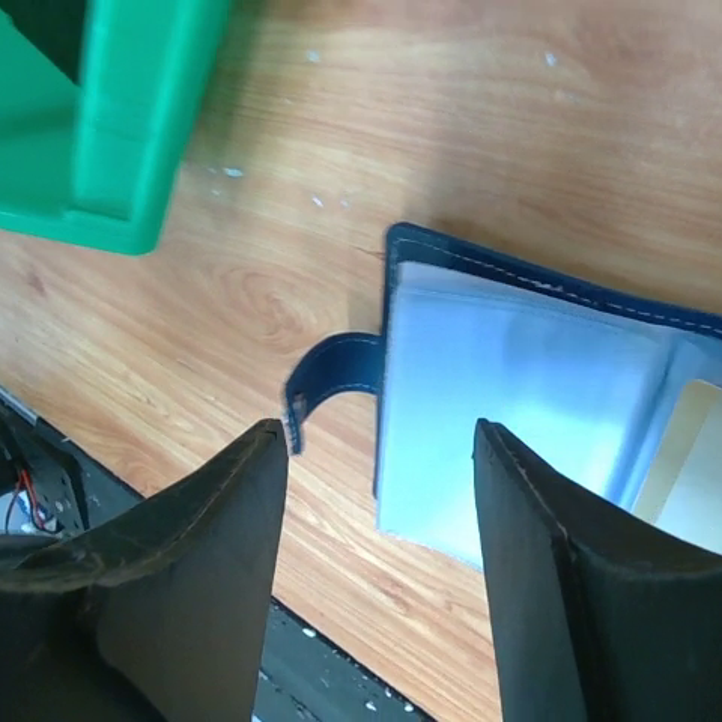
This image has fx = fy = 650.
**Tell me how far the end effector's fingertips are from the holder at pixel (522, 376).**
4.2 centimeters, roughly.

